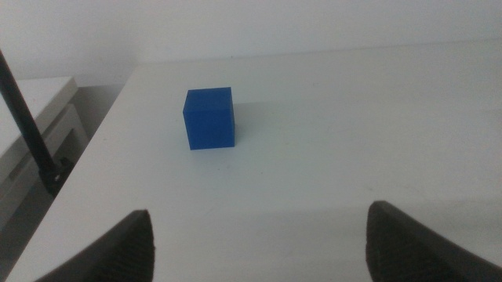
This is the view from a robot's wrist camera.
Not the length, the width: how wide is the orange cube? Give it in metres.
Not visible
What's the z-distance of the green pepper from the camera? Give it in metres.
Not in frame
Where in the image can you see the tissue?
No tissue in this image
In the real world, how wide is the blue cube? Give it in metres.
0.053
